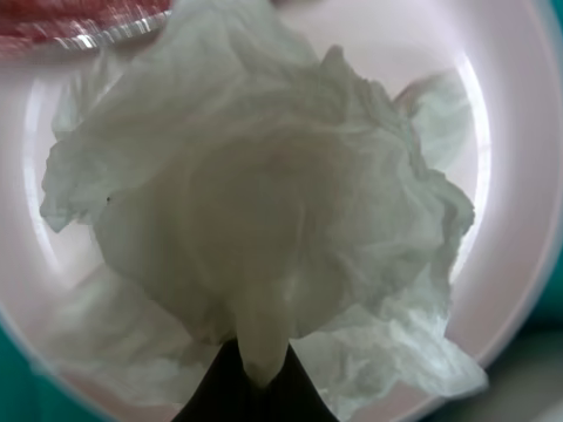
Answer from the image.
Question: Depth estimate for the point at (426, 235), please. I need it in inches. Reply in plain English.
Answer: From the viewpoint of this photo, the point at (426, 235) is 5.0 in away.

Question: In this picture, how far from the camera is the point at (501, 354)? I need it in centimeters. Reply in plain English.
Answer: The depth of the point at (501, 354) is 13.6 cm.

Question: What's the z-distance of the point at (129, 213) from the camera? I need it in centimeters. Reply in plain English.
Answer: Measured from the camera, the point at (129, 213) is 11.7 cm away.

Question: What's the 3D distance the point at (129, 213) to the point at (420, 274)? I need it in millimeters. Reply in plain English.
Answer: The distance separating the point at (129, 213) and the point at (420, 274) is roughly 95 mm.

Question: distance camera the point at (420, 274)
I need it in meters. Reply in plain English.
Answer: The point at (420, 274) lies at roughly 0.126 m from the camera.

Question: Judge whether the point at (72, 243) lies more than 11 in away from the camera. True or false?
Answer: false

